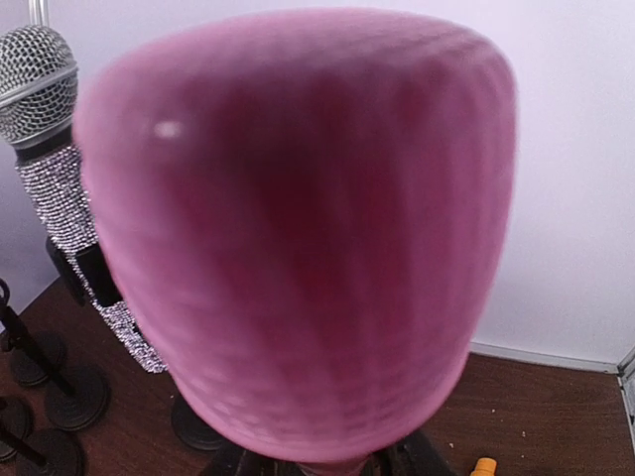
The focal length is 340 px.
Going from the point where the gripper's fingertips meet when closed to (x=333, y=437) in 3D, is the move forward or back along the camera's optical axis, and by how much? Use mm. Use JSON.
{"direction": "back", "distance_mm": 34}

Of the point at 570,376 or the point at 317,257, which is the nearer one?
the point at 317,257

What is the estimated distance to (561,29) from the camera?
0.810 feet

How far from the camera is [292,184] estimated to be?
4.0 cm

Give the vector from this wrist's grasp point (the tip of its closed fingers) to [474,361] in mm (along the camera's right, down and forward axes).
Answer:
(236, 141, 372)

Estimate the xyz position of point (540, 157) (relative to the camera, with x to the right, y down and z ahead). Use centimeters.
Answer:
(25.5, -9.2, 33.0)

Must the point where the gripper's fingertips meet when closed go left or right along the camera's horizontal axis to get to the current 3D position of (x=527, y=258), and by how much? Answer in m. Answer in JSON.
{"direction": "right", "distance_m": 0.278}

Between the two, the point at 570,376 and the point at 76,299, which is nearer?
the point at 76,299

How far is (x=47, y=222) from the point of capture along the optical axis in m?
0.13

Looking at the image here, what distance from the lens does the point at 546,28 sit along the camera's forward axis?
253 mm

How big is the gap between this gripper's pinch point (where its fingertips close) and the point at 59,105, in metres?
0.16

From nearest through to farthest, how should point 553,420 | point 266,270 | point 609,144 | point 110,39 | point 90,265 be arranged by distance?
point 266,270, point 90,265, point 609,144, point 553,420, point 110,39

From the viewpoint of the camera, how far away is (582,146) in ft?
0.99

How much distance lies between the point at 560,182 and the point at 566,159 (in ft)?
0.10

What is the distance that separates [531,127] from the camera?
317 millimetres

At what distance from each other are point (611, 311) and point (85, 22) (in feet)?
3.28

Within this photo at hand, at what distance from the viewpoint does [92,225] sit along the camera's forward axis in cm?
14.2

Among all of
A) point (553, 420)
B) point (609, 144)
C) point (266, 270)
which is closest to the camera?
point (266, 270)

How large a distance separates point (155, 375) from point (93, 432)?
13.0 centimetres

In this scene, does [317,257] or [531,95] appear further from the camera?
[531,95]

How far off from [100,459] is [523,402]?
0.59m

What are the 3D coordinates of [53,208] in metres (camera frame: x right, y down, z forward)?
(-0.128, -0.013, 0.125)

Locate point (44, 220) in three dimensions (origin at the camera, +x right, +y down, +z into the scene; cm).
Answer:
(-13.9, -0.8, 12.9)

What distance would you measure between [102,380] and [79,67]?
534 millimetres

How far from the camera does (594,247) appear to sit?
35.7 cm

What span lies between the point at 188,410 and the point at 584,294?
1.919ft

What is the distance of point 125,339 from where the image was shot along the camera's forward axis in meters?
0.20
